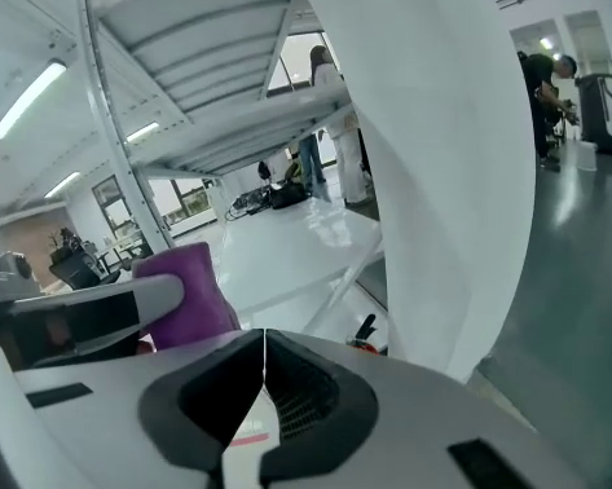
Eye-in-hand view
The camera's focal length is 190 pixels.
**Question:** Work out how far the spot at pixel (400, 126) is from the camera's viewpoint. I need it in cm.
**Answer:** 25.0 cm

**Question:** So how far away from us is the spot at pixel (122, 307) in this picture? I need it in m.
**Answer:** 0.074 m

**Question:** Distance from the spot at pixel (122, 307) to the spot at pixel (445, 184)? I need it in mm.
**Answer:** 344 mm

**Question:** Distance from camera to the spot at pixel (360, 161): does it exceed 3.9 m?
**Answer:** No

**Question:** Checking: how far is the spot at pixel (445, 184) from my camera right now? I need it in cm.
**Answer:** 23.2 cm

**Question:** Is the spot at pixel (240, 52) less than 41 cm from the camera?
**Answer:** No

